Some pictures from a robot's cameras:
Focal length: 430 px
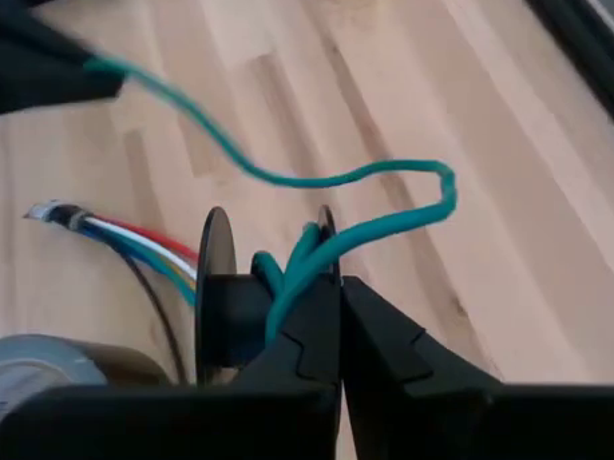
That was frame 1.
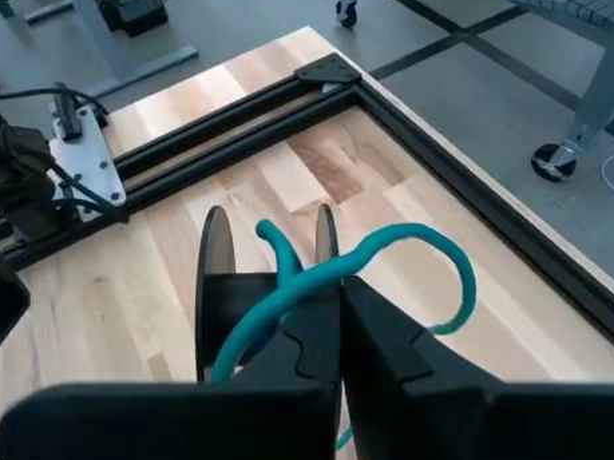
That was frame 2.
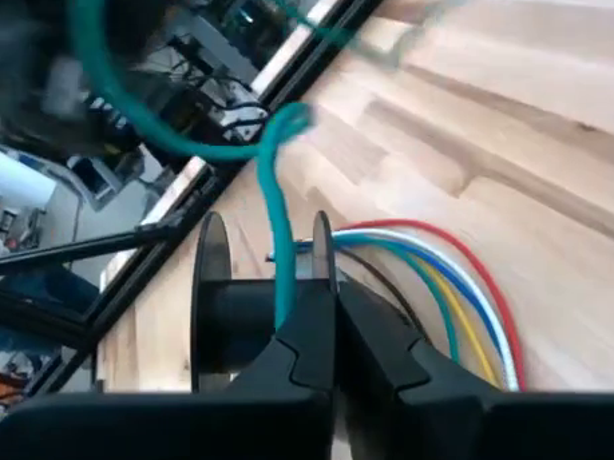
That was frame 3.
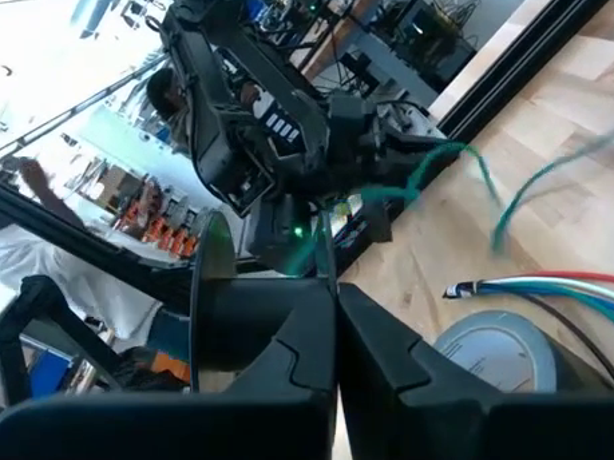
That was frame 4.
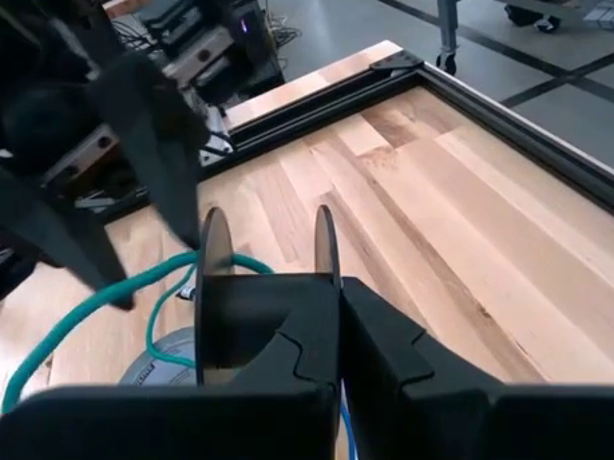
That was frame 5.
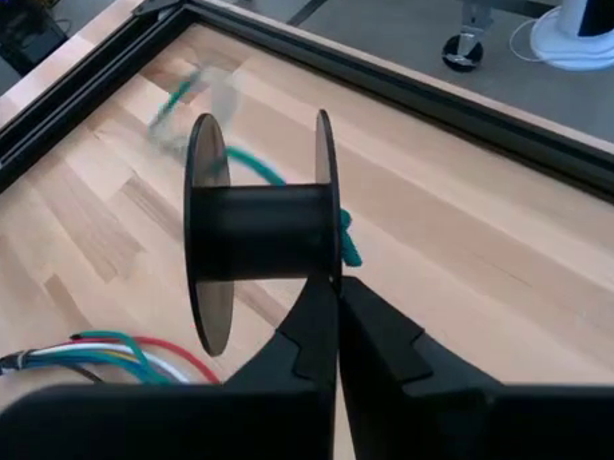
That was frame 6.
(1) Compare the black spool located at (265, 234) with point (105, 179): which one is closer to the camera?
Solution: the black spool located at (265, 234)
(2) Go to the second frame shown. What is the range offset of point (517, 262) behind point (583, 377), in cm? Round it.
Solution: 6 centimetres
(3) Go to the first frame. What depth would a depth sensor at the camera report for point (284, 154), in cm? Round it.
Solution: 30 centimetres
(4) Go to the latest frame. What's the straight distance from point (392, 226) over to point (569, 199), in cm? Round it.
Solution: 12 centimetres
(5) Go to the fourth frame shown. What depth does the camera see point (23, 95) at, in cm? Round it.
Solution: 403 centimetres
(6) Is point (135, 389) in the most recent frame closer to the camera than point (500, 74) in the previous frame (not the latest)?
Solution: yes
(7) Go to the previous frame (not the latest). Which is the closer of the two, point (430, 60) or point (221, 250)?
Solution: point (221, 250)
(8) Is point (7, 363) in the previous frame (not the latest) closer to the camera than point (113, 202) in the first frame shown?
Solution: no
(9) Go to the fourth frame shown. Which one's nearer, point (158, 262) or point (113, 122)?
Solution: point (158, 262)
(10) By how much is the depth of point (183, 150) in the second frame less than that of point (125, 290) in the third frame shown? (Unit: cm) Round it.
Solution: 16 centimetres
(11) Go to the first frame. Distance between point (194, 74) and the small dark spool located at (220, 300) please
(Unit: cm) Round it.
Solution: 27 centimetres
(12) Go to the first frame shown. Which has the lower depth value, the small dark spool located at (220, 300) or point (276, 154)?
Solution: the small dark spool located at (220, 300)
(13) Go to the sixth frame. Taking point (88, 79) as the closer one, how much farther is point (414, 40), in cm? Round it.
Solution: 101 centimetres
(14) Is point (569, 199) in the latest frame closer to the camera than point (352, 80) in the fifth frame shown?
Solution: yes
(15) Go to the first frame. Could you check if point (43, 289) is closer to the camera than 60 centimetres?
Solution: yes
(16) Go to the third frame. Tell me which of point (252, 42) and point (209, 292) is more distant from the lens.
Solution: point (252, 42)
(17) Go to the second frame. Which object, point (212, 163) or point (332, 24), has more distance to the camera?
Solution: point (332, 24)
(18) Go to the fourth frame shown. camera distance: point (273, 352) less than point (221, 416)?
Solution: no
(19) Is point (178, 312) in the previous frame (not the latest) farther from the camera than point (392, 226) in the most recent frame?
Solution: yes
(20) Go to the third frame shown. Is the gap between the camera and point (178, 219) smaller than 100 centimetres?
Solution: yes
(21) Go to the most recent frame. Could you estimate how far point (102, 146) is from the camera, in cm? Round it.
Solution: 46 centimetres
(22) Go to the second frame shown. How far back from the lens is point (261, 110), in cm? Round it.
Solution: 51 centimetres
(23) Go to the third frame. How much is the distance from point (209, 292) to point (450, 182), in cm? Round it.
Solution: 27 centimetres
